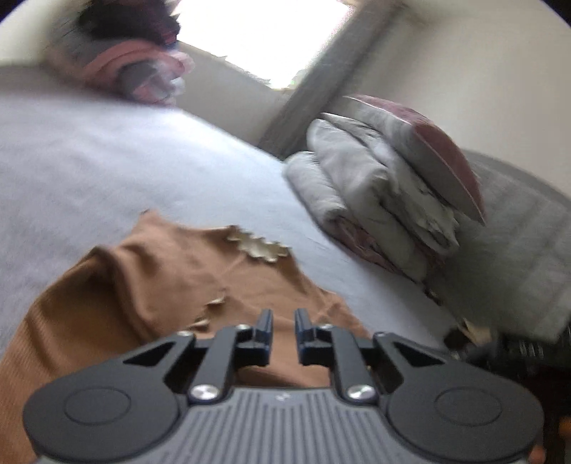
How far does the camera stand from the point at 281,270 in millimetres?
359

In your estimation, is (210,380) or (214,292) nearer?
(210,380)

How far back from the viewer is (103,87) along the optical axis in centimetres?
70.8

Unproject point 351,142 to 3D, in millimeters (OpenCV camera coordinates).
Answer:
(225, -356, 807)

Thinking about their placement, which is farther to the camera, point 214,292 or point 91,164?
point 91,164

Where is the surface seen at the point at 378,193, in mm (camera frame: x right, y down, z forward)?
(238, -142, 626)

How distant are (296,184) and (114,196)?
701 mm

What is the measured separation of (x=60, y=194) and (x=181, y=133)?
2.138 ft

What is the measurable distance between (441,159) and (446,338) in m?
0.424

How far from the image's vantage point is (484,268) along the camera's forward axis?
0.718 m

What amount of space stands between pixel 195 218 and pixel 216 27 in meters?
2.514

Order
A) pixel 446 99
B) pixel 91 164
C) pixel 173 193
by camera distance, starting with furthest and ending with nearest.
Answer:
pixel 446 99, pixel 173 193, pixel 91 164

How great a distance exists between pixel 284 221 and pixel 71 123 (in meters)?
0.511

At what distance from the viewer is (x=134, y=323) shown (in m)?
0.154

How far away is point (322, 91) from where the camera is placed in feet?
6.616

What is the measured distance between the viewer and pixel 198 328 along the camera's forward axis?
0.191 meters

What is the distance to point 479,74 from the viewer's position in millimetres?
1043

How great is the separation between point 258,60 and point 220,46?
39.1cm

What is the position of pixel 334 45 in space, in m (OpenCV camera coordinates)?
(0.447, -1.787, 1.792)

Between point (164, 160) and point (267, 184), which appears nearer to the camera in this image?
point (164, 160)

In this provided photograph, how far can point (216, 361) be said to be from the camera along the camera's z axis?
0.242 feet

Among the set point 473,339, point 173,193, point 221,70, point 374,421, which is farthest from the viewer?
point 221,70

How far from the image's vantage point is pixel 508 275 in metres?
0.630
